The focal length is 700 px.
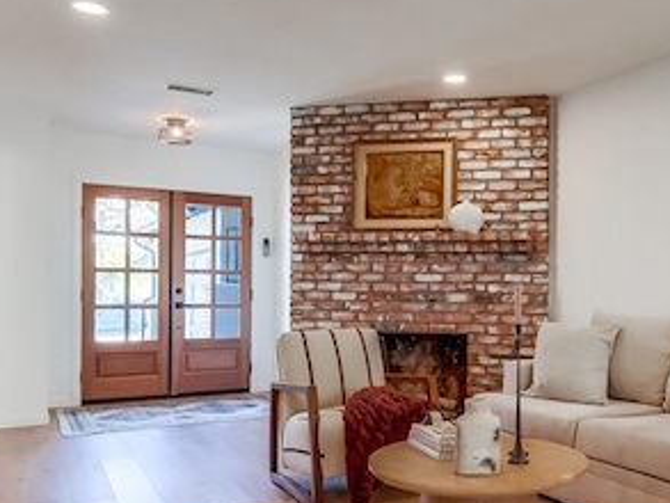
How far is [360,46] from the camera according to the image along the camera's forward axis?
4.07m

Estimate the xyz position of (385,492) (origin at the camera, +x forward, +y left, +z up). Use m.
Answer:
(3.58, -0.27, -1.26)

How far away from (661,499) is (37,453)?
3904mm

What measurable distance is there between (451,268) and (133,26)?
2363 millimetres

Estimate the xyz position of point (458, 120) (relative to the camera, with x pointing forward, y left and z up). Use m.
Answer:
(4.90, -0.88, 0.91)

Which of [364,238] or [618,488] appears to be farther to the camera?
[364,238]

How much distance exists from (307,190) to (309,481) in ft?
7.69

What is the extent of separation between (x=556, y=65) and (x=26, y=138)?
4030mm

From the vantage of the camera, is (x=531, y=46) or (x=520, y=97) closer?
(x=531, y=46)

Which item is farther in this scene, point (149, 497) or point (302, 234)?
point (302, 234)

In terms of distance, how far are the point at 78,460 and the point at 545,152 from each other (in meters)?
3.56

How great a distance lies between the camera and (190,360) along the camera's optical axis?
23.3 feet

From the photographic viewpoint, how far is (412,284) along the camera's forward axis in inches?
196

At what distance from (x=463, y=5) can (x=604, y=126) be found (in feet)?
4.84

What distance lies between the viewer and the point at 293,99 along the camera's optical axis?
5.26 metres

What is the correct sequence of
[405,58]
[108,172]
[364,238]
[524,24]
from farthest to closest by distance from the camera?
[108,172], [364,238], [405,58], [524,24]

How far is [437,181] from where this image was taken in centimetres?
492

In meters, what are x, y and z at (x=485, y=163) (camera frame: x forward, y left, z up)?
(4.80, -1.05, 0.60)

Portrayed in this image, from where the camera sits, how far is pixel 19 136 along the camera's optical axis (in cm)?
596

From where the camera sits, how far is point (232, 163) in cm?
735

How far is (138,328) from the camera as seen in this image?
22.8 ft

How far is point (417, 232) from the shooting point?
195 inches

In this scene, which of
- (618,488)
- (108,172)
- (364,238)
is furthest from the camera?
(108,172)
